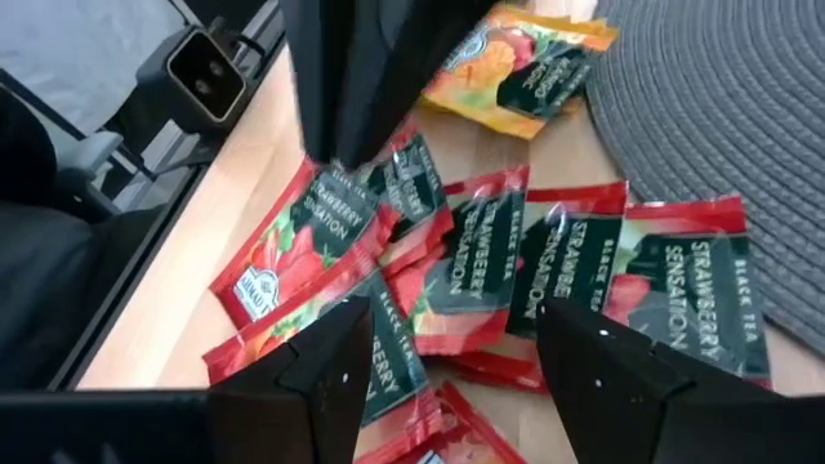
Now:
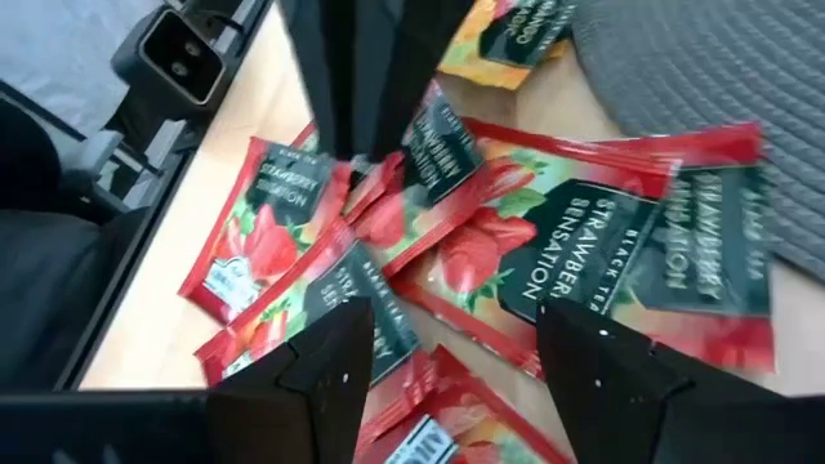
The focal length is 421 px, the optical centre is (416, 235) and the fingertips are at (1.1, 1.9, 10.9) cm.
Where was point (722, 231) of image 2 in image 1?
[714, 294]
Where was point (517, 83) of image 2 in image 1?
[532, 133]
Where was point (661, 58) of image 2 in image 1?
[668, 123]
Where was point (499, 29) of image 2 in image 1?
[518, 81]
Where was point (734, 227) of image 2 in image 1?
[725, 291]
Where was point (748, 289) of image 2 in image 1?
[745, 351]
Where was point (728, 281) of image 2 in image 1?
[725, 342]
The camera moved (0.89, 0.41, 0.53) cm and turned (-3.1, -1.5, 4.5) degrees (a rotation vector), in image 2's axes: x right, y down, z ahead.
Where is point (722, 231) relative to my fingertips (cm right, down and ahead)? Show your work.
Match in image 1: (714, 294)
Lens distortion: small
Without the rotation = (714, 294) rotated by (3.1, 1.5, -4.5) degrees = (732, 248)
Parallax in y = 248 - 231 = 17 px
Pixels from centre = 248 - 235 = 13 px
Depth = (focal length * move down - pixels from centre * move ahead) / parallax = (421 * 0.41 - 13 * 0.53) / 17 = (172.61 - 6.89) / 17 = 165.72 / 17 = 9.7 cm
Right of the camera = (x - centre x) * depth / focal length = (722 - 416) * 9.7 / 421 = 7.1 cm
Down from the camera = (y - centre y) * depth / focal length = (231 - 235) * 9.7 / 421 = -0.1 cm
Offset = (right, down, depth) - fingertips = (7.1, -0.1, 9.7) - (1.1, 1.9, 10.9) = (6.0, -2.0, -1.2) cm
Would the fingertips close on that exact spot? no
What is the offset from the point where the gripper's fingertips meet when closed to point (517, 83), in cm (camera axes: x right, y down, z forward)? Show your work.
Match in image 1: (532, 133)
Lens distortion: small
Without the rotation = (532, 133) rotated by (3.1, 1.5, -4.5) degrees = (536, 98)
Parallax in x = 536 - 517 = 19 px
Pixels from centre = 536 - 416 = 120 px
Depth = (focal length * move right - pixels from centre * move ahead) / parallax = (421 * 0.89 - 120 * 0.53) / 19 = (374.69 - 63.6) / 19 = 311.09 / 19 = 16.4 cm
Right of the camera = (x - centre x) * depth / focal length = (517 - 416) * 16.4 / 421 = 3.9 cm
Down from the camera = (y - centre y) * depth / focal length = (83 - 235) * 16.4 / 421 = -5.9 cm
Offset = (right, down, depth) - fingertips = (3.9, -5.9, 16.4) - (1.1, 1.9, 10.9) = (2.8, -7.8, 5.5) cm
Would the fingertips close on that exact spot? no
